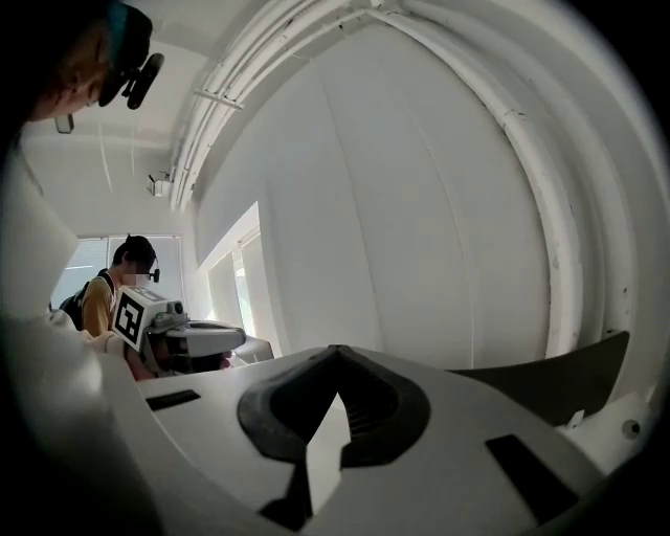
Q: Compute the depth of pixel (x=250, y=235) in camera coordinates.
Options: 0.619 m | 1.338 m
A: 1.338 m
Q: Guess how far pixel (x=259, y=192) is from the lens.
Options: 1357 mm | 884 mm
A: 884 mm
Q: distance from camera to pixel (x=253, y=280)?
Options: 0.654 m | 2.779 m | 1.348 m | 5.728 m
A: 1.348 m
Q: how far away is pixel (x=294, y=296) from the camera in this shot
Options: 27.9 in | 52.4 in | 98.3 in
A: 27.9 in
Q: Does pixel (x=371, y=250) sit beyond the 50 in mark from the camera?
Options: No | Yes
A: No
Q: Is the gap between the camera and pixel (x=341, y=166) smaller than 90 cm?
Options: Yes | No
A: Yes
